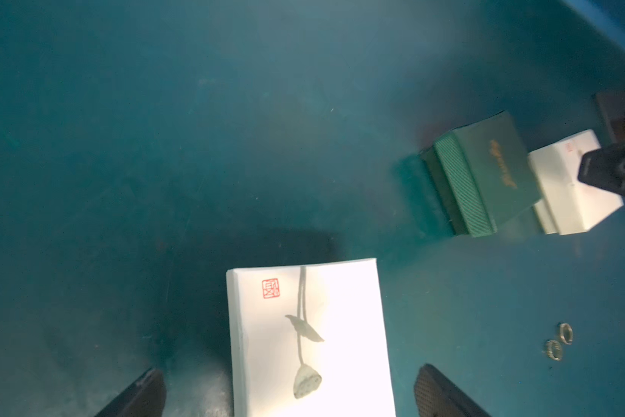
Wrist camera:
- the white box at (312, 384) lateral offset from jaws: 0.011 metres right
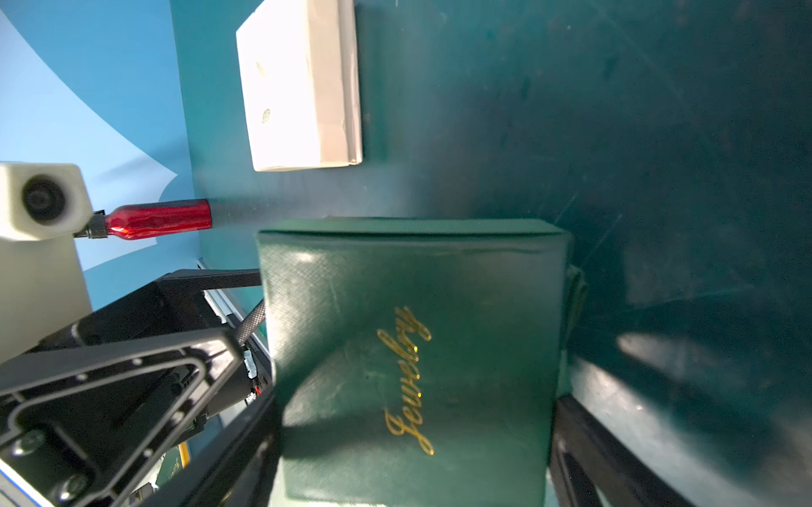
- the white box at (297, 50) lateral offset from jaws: 0.062 metres left
